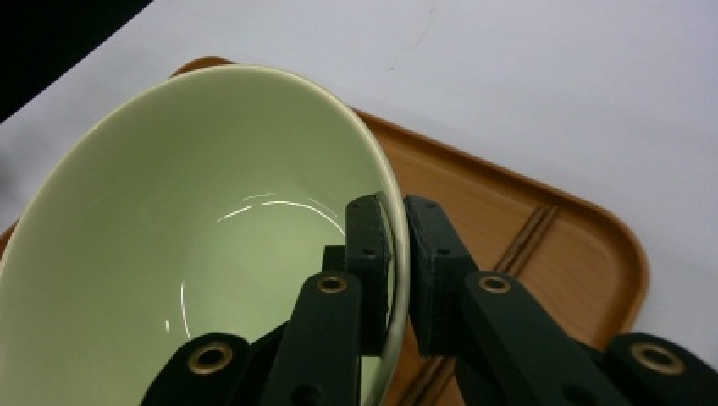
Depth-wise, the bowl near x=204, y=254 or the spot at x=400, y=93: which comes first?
the bowl near x=204, y=254
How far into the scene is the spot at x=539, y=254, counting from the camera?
around 0.184 m
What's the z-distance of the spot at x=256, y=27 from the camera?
around 0.362 m
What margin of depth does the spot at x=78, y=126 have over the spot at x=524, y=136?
around 0.135 m
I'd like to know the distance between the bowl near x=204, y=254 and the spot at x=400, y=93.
around 0.186 m
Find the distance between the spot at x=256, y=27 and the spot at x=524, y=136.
around 0.278 m
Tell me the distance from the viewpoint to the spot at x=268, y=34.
around 0.350 m
